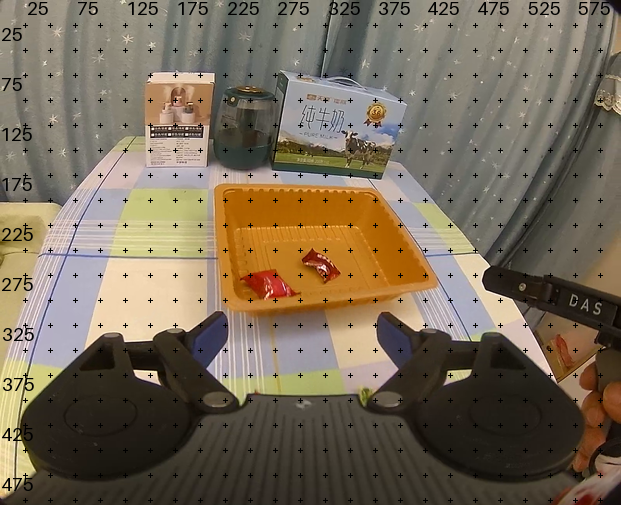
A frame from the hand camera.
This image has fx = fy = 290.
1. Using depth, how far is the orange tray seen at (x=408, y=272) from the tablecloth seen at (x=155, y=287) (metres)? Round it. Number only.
0.34
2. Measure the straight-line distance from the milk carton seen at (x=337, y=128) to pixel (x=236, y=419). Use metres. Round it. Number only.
0.60
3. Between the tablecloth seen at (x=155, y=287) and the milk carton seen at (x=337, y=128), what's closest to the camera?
tablecloth
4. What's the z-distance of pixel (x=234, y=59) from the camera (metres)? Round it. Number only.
0.65
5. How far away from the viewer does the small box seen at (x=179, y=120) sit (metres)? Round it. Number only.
0.49
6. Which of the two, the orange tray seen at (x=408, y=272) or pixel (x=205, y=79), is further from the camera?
pixel (x=205, y=79)
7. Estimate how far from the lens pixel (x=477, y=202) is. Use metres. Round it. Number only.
1.11
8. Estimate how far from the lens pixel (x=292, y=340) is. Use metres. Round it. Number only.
0.32
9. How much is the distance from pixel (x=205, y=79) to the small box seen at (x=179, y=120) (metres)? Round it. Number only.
0.10
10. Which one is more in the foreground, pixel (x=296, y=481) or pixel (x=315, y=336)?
pixel (x=296, y=481)
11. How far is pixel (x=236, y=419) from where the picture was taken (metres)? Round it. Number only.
0.05
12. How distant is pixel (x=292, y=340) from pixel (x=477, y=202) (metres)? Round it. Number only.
1.15
